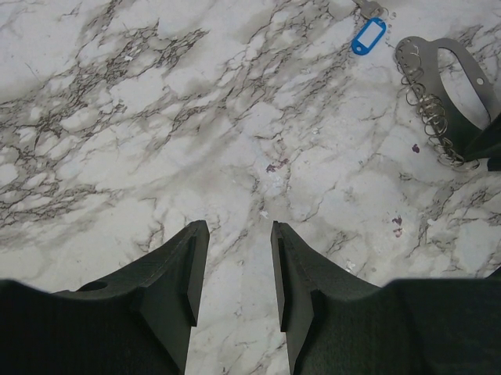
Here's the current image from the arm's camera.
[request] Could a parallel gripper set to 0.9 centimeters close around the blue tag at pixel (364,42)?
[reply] no
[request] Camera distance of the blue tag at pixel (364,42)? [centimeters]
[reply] 33.4
